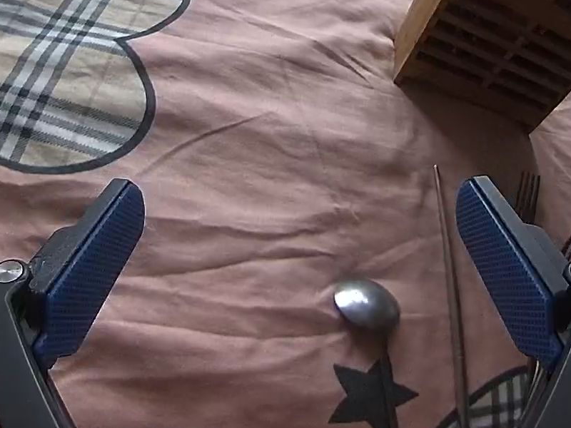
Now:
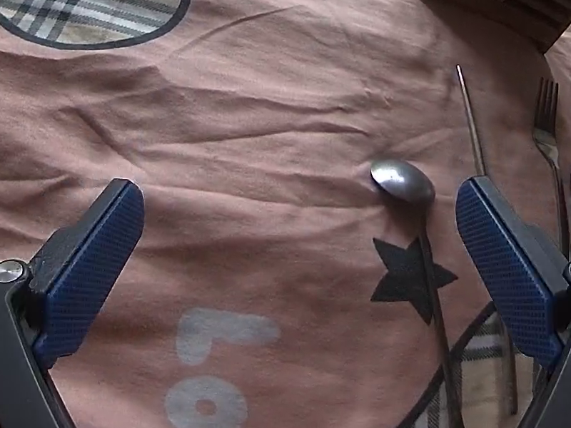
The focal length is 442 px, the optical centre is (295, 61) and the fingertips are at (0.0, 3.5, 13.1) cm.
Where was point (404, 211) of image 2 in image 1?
[366, 336]
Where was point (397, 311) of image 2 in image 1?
out of view
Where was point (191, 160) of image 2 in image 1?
[154, 294]
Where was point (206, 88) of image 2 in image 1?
[168, 217]
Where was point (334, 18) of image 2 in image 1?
[305, 125]
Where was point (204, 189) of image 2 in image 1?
[166, 324]
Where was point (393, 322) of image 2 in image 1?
out of view
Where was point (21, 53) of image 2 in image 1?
out of view
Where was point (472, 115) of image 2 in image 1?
[446, 221]
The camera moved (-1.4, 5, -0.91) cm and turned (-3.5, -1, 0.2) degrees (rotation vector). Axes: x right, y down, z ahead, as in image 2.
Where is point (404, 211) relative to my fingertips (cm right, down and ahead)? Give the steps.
Match in image 1: (366, 336)
Lens distortion: too large to triangulate
Depth by eye ≈ 20.1 cm
Right of the camera ≈ 5.3 cm
Down from the camera ≈ 7.3 cm
From the fingertips = (right, down, depth) - fingertips = (5.3, 7.3, 20.1) - (0.0, 3.5, 13.1) = (5.3, 3.8, 7.0) cm
Would the fingertips close on that exact spot? no
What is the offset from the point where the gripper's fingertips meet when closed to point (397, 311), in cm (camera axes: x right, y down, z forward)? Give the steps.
Match in image 1: out of view, so can't triangulate
Depth by eye ≈ 16.5 cm
Right of the camera ≈ 4.4 cm
Down from the camera ≈ 10.8 cm
From the fingertips = (right, down, depth) - fingertips = (4.4, 10.8, 16.5) - (0.0, 3.5, 13.1) = (4.4, 7.3, 3.4) cm
Would the fingertips close on that exact spot? no
